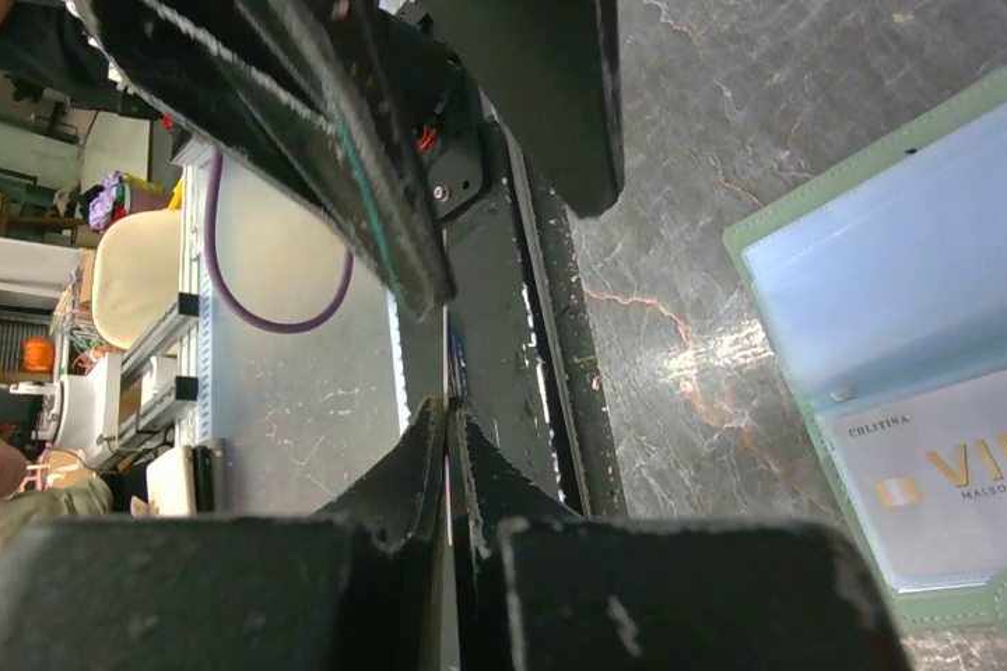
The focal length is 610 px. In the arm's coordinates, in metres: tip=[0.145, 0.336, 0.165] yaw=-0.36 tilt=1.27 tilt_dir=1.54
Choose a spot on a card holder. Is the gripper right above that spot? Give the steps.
Card holder: at (890, 259)
Spot straight below the gripper: (721, 438)
Error right in the image ~ 0.072 m
Error up in the image ~ 0.057 m
Image right, in the arm's axes = (cos(yaw), sin(yaw)) = (cos(-0.36), sin(-0.36)) = (0.936, -0.352)
Image up, in the arm's axes = (-sin(yaw), cos(yaw)) = (0.352, 0.936)
Move = error right * image right + error up * image up = 0.072 * (0.936, -0.352) + 0.057 * (0.352, 0.936) = (0.087, 0.028) m
Goal = tip + move = (0.145, 0.336) + (0.087, 0.028) = (0.232, 0.364) m
Length of the move = sqrt(0.087**2 + 0.028**2) = 0.091 m
Lined up (within 0.02 m)? 0.091 >= 0.02, so no
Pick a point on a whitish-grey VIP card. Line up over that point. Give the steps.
Whitish-grey VIP card: at (939, 453)
Spot straight below the gripper: (721, 438)
Error right in the image ~ 0.074 m
Error up in the image ~ -0.010 m
Image right, in the arm's axes = (cos(yaw), sin(yaw)) = (cos(-0.36), sin(-0.36)) = (0.936, -0.352)
Image up, in the arm's axes = (-sin(yaw), cos(yaw)) = (0.352, 0.936)
Move = error right * image right + error up * image up = 0.074 * (0.936, -0.352) + (-0.010) * (0.352, 0.936) = (0.066, -0.035) m
Goal = tip + move = (0.145, 0.336) + (0.066, -0.035) = (0.211, 0.301) m
Length of the move = sqrt(0.066**2 + (-0.035)**2) = 0.075 m
Lined up already (within 0.02 m)? 0.075 >= 0.02, so no
